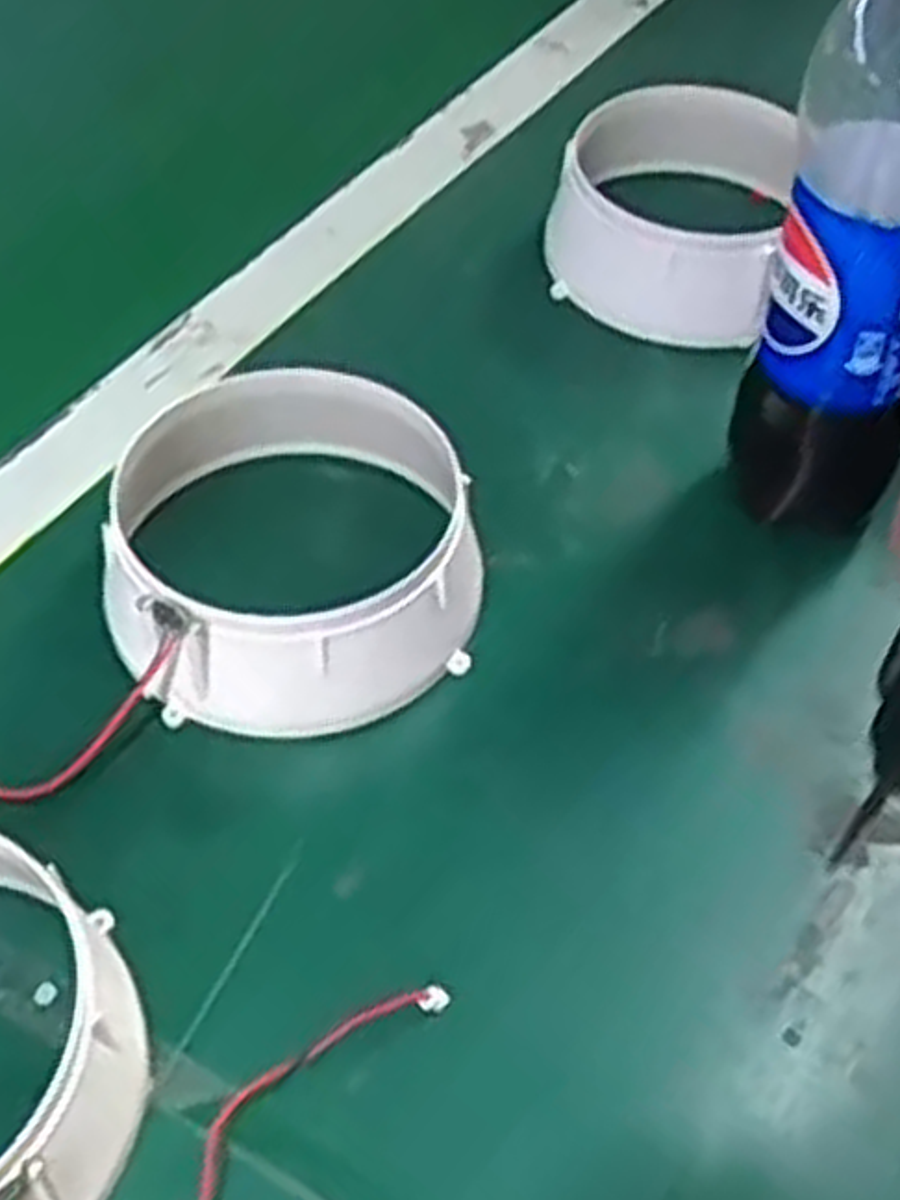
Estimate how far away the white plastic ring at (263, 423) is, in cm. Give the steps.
Opposite edges: (102, 553), (482, 553)
Physical size ≈ 12.9 cm
Apparent size = 482 - 102 = 380 px
Focal length ≈ 1470 px
Depth = focal length × physical size / apparent size = 1470 × 12.9 / 380 = 49.9 cm
